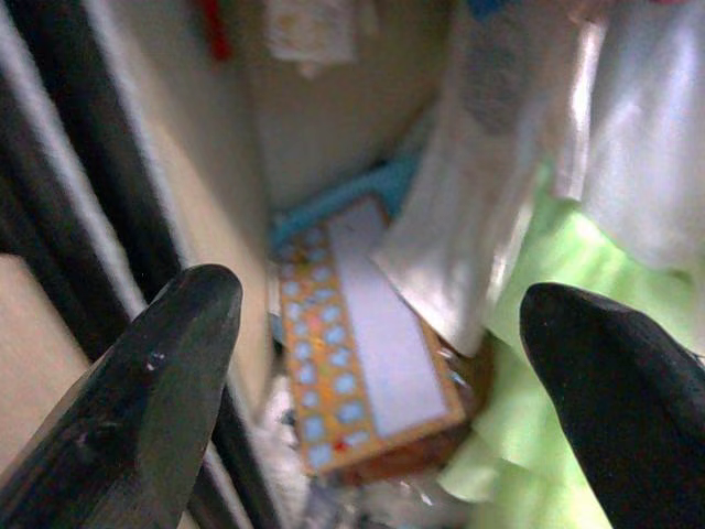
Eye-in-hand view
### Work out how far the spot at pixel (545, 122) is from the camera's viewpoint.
The spot at pixel (545, 122) sits about 38.8 cm away.

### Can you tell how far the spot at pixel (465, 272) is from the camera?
57.7 cm.

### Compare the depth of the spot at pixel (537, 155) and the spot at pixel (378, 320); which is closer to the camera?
Looks like the spot at pixel (537, 155).

